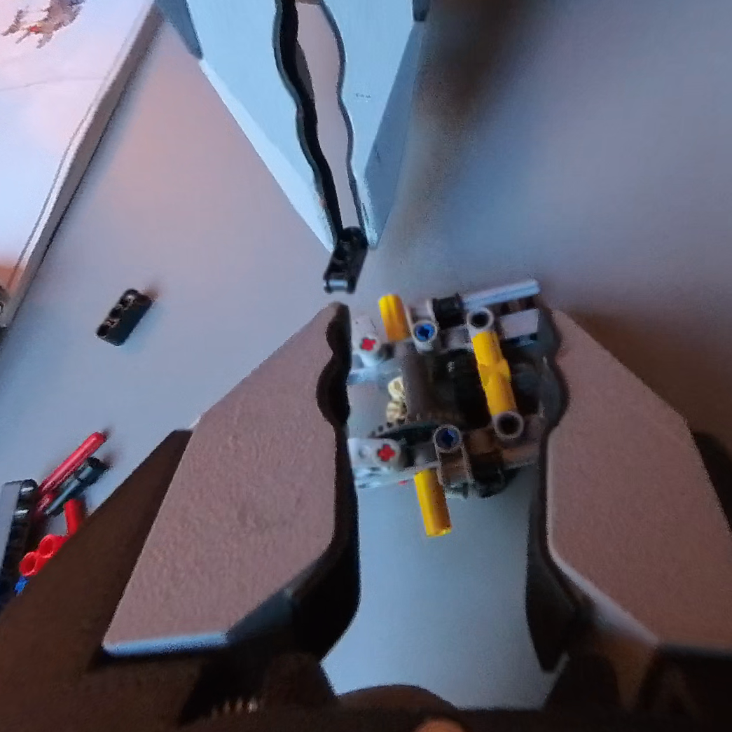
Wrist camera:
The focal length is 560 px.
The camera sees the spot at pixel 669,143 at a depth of 17.3 cm.
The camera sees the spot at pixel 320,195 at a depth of 16.9 cm.
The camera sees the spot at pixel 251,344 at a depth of 21.6 cm.
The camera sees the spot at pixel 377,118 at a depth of 15.9 cm.
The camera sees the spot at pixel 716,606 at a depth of 6.1 cm.
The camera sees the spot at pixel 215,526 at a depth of 8.0 cm.
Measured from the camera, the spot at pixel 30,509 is 21.9 cm away.
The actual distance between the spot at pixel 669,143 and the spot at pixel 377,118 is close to 9.7 cm.
